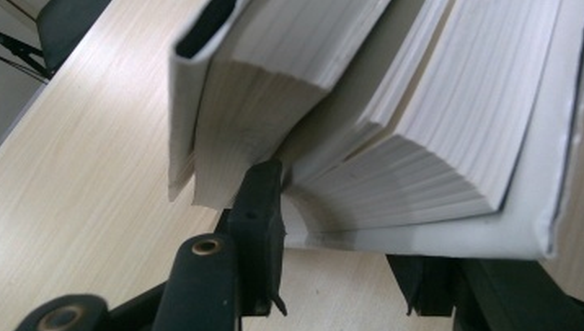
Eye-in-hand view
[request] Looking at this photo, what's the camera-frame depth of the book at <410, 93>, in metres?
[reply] I'd say 0.062 metres.
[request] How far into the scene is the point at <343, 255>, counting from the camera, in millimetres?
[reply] It's roughly 207 millimetres from the lens.
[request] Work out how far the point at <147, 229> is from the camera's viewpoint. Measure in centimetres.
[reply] Close to 27.2 centimetres.
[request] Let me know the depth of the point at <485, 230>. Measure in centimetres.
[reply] Approximately 6.4 centimetres.
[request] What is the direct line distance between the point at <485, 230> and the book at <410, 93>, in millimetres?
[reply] ~28 millimetres
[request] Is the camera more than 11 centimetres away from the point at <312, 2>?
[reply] No
